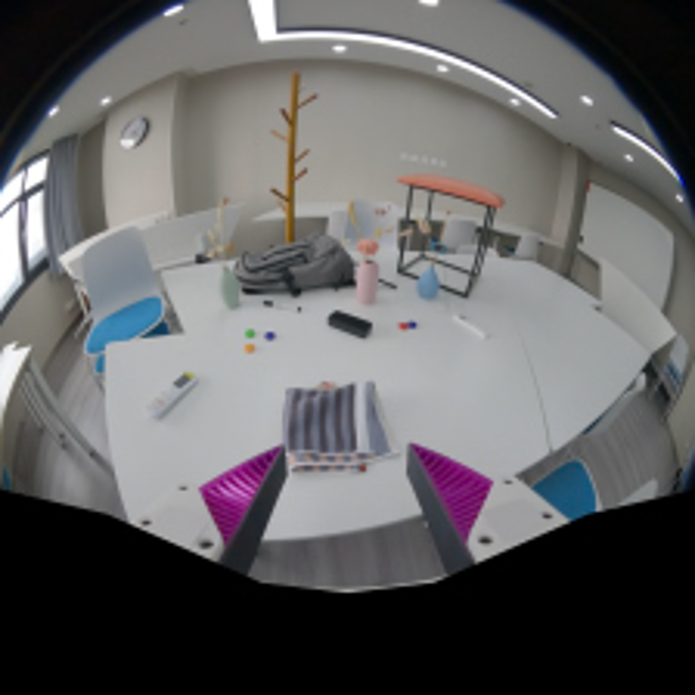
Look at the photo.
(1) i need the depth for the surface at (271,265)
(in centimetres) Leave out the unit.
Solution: 94.7
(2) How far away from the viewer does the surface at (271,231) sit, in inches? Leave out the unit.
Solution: 108.7
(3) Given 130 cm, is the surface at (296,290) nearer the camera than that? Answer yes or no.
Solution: yes
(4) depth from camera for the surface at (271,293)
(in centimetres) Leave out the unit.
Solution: 98.7
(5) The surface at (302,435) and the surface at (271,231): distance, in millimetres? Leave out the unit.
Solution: 2794
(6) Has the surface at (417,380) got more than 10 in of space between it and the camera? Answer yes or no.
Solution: yes
